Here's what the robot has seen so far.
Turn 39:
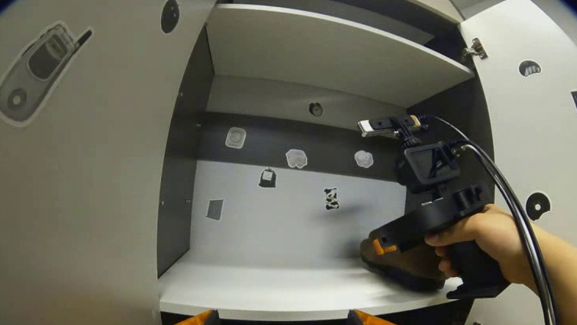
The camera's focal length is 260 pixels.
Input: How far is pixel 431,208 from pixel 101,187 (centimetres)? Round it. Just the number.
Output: 27
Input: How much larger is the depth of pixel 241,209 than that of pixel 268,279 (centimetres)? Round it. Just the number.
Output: 16
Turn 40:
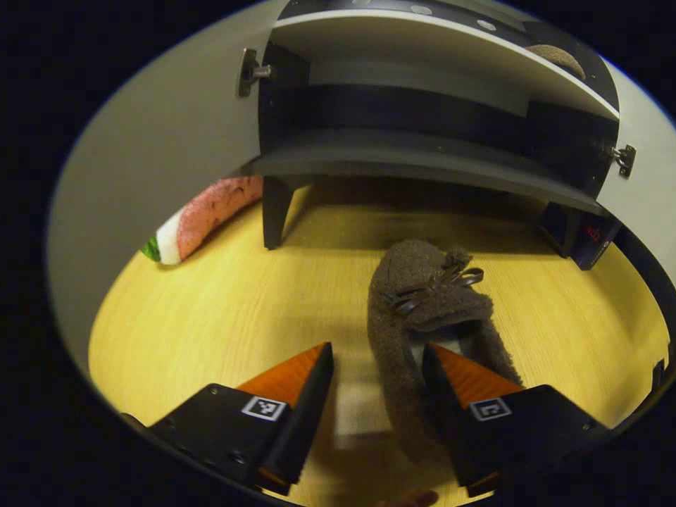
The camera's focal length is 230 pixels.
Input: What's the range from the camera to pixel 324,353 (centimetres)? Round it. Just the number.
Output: 14
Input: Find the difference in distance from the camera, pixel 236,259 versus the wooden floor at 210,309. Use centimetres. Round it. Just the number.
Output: 6
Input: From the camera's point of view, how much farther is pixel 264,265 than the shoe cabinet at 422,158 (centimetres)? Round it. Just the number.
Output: 6
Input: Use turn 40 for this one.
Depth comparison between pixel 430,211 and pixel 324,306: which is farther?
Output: pixel 430,211
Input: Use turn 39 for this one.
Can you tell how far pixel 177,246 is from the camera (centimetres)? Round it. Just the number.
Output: 35
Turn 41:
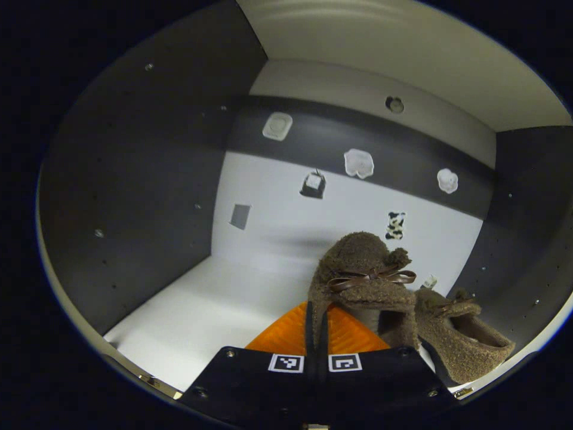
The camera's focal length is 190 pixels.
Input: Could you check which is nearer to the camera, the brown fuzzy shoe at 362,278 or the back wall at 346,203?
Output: brown fuzzy shoe
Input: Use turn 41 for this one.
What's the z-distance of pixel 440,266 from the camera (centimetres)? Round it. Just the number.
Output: 25
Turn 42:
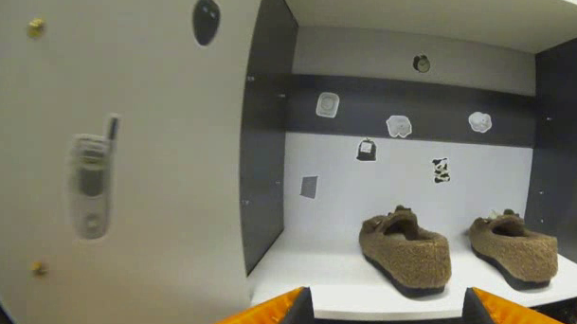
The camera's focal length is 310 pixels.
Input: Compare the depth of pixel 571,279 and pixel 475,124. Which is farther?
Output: pixel 475,124
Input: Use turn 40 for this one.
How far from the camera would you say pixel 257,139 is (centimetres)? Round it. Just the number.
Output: 17
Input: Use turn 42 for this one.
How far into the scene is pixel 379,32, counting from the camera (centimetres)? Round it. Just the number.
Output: 49
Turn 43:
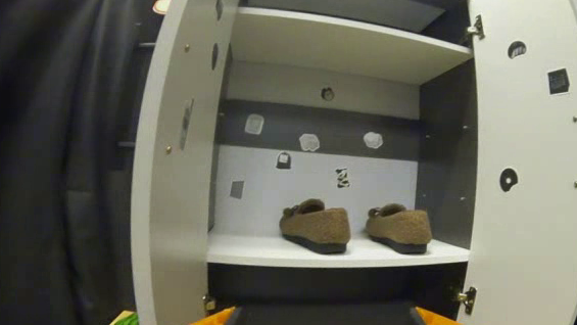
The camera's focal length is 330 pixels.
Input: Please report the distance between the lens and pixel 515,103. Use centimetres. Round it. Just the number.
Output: 41
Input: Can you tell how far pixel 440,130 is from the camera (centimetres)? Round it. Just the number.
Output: 66
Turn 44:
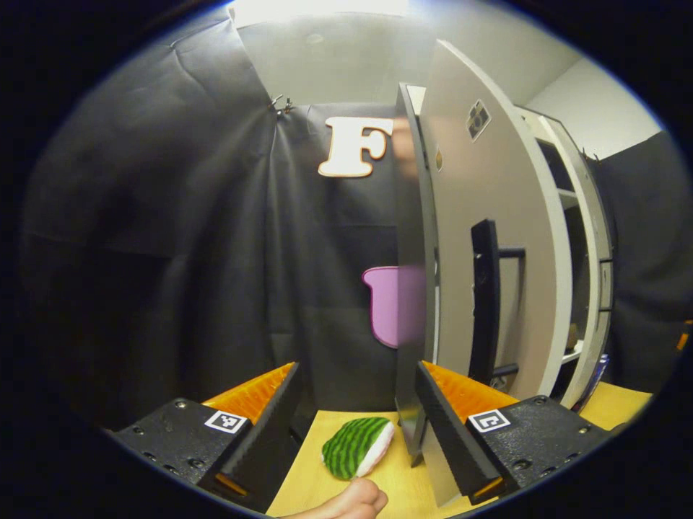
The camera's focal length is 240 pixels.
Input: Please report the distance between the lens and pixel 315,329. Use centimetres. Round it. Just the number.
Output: 65
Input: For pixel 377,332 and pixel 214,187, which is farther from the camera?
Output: pixel 377,332
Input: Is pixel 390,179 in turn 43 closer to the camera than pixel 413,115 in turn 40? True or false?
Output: False
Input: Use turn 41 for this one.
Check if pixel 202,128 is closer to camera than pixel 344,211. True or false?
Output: True
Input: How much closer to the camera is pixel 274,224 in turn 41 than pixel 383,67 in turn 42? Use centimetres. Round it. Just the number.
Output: 21
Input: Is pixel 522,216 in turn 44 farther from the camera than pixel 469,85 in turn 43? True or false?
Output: False
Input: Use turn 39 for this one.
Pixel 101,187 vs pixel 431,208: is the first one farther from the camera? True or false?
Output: False
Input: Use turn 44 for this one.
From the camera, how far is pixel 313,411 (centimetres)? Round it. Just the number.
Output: 63
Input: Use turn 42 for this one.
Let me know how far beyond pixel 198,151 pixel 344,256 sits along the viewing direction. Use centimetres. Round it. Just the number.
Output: 23
